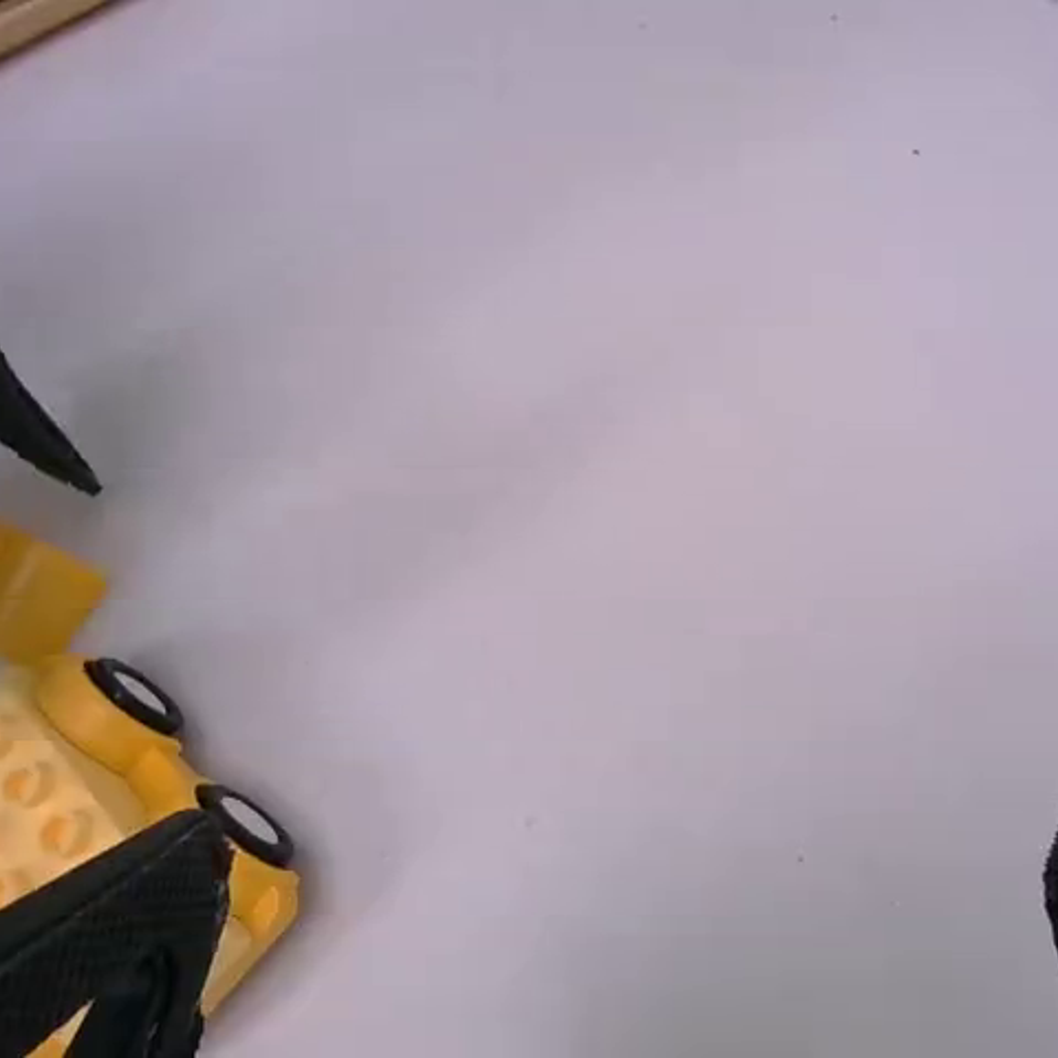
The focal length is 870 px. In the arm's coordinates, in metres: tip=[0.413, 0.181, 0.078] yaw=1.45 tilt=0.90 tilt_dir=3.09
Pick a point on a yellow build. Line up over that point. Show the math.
Yellow build: pixel (58, 761)
Spot straight below the gripper: (697, 904)
Offset right in the picture: about -0.136 m
Offset up in the picture: about 0.029 m
Picture right, in the arm's axes = (cos(yaw), sin(yaw)) = (cos(1.45), sin(1.45)) = (0.121, 0.993)
Picture up, in the arm's axes = (-sin(yaw), cos(yaw)) = (-0.993, 0.121)
Move = offset right * picture right + offset up * picture up = -0.136 * (0.121, 0.993) + 0.029 * (-0.993, 0.121) = (-0.045, -0.132) m
New position = tip + move = (0.413, 0.181) + (-0.045, -0.132) = (0.368, 0.049) m
Length of the move = sqrt((-0.045)^2 + (-0.132)^2) = 0.139 m
Lined up before the move (within 0.02 m)? 0.139 >= 0.02, so no
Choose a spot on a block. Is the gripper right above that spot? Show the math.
Block: pixel (9, 594)
Spot straight below the gripper: (697, 904)
Offset right in the picture: about -0.181 m
Offset up in the picture: about 0.079 m
Picture right, in the arm's axes = (cos(yaw), sin(yaw)) = (cos(1.45), sin(1.45)) = (0.121, 0.993)
Picture up, in the arm's axes = (-sin(yaw), cos(yaw)) = (-0.993, 0.121)
Move = offset right * picture right + offset up * picture up = -0.181 * (0.121, 0.993) + 0.079 * (-0.993, 0.121) = (-0.100, -0.170) m
New position = tip + move = (0.413, 0.181) + (-0.100, -0.170) = (0.313, 0.011) m
Length of the move = sqrt((-0.100)^2 + (-0.170)^2) = 0.197 m
Lined up (within 0.02 m)? 0.197 >= 0.02, so no
